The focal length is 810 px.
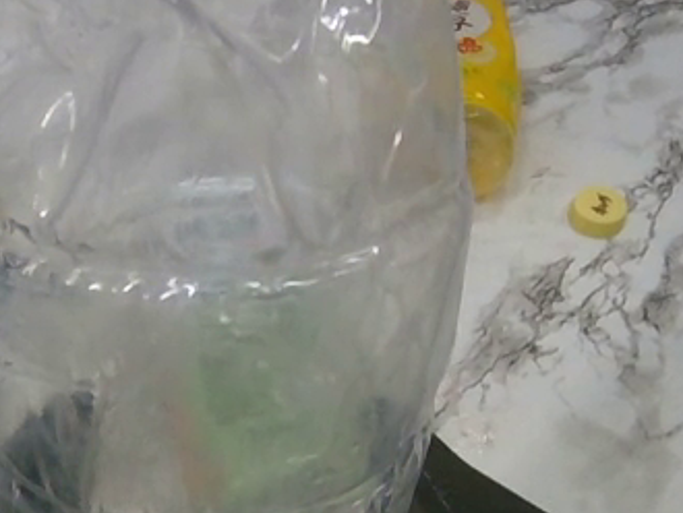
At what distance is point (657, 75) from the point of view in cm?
56.2

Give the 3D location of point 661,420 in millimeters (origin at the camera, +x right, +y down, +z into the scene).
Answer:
(149, 78, 389)

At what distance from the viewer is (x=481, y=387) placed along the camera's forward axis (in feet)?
1.311

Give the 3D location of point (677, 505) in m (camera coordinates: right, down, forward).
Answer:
(0.147, 0.110, 0.361)

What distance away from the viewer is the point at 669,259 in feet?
1.494

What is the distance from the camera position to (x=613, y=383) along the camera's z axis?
40.3 centimetres

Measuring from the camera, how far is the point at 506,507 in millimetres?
96

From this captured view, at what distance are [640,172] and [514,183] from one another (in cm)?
7.6

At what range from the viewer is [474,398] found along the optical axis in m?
0.396

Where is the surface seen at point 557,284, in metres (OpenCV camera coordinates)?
(0.114, 0.016, 0.443)

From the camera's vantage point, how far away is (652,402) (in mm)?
396

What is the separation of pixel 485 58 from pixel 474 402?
0.672 ft

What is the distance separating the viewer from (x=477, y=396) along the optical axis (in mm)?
397

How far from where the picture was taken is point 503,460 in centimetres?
37.4
